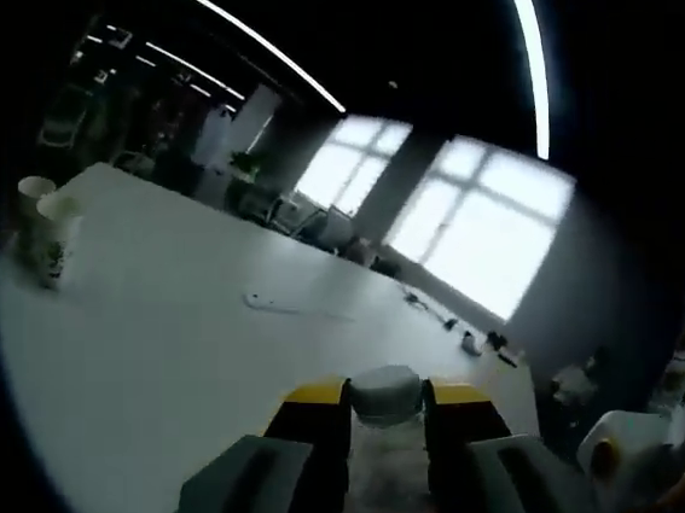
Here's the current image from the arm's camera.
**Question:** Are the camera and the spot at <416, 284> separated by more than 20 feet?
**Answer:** no

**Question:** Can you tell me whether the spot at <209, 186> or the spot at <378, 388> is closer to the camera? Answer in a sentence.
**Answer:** Weighing the spot at <209, 186> against the spot at <378, 388> for camera distance, the nearer is the spot at <378, 388>.

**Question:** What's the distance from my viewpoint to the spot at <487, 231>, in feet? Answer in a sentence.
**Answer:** The distance from the camera to the spot at <487, 231> comes out to 7.8 feet.

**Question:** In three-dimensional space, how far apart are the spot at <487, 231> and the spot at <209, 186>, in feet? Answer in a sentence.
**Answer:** The distance from the spot at <487, 231> to the spot at <209, 186> is 10.2 feet.

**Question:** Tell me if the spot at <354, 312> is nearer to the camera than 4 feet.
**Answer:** yes

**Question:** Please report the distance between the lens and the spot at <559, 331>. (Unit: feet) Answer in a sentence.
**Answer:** By my estimate, the spot at <559, 331> is 5.5 feet from the camera.

